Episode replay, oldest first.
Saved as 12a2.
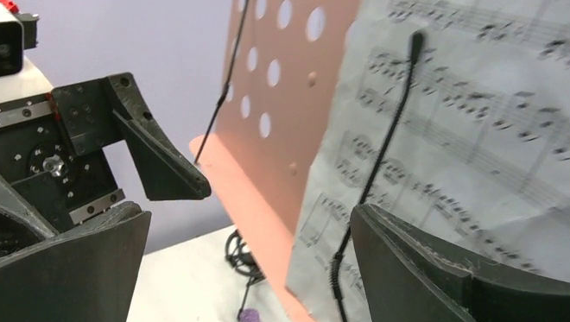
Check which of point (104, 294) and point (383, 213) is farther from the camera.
point (383, 213)
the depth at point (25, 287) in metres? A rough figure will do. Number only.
0.07
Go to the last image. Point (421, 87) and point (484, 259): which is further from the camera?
point (421, 87)
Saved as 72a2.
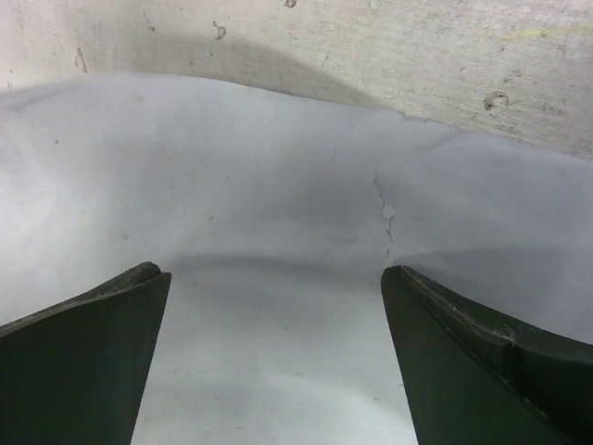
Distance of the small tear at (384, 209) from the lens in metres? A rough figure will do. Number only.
0.15
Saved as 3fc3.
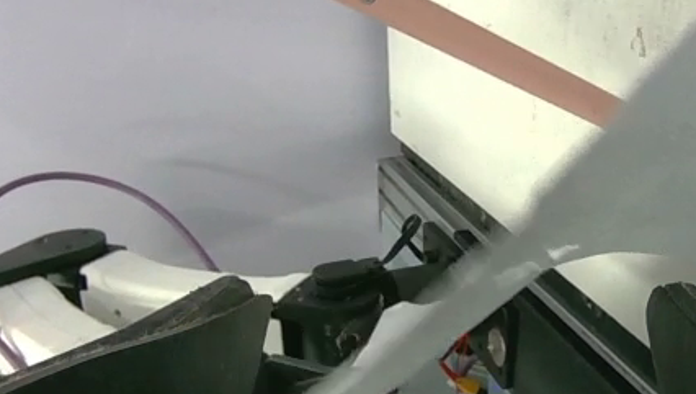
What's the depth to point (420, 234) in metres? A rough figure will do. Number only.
0.69
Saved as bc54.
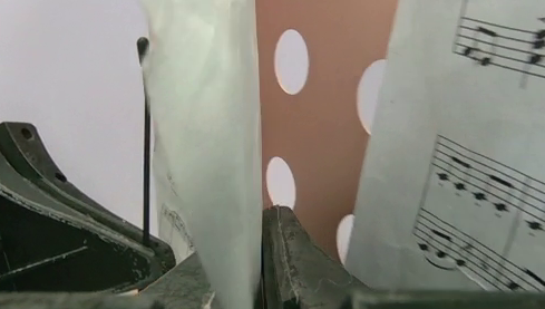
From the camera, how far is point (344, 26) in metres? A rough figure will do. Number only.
0.13
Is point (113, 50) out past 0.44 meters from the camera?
yes
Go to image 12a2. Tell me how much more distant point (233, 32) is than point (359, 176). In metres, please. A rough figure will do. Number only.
0.16
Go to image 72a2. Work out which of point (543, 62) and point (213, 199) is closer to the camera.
point (543, 62)
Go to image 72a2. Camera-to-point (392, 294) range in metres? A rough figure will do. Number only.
0.14
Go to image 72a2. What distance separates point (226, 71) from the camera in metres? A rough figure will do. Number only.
0.17
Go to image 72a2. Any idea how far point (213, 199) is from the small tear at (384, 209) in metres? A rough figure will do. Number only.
0.08
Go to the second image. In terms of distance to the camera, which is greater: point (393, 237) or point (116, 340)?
point (393, 237)
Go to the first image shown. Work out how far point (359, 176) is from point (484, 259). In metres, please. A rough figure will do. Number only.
0.10
